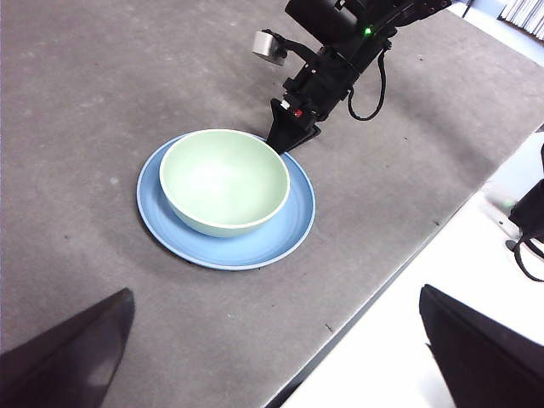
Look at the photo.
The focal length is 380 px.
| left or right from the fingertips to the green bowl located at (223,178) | left |
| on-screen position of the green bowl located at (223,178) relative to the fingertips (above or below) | above |
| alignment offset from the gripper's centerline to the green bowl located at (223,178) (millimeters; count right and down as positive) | -67, 62 |
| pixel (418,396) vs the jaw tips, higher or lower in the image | lower |
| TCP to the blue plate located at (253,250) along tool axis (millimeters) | 269 |
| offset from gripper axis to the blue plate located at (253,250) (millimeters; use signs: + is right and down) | -28, 122 |
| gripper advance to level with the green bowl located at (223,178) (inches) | 13.4 |
